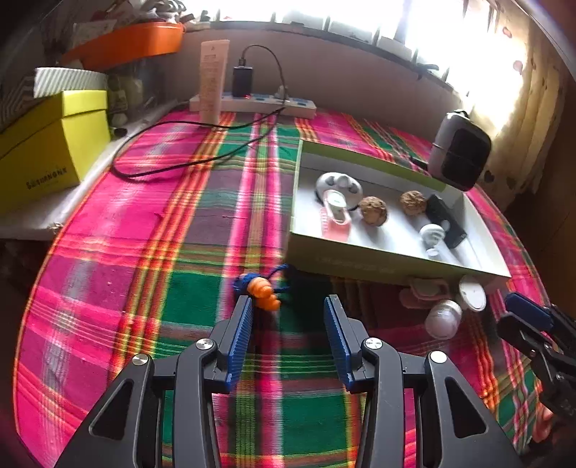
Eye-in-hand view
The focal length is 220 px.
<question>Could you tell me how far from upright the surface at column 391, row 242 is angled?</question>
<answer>89 deg.</answer>
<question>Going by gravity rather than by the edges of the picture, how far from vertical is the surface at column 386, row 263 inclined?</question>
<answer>0 deg.</answer>
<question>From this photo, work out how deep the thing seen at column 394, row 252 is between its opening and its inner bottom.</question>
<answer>35 millimetres.</answer>
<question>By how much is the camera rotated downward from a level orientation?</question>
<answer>46 deg.</answer>
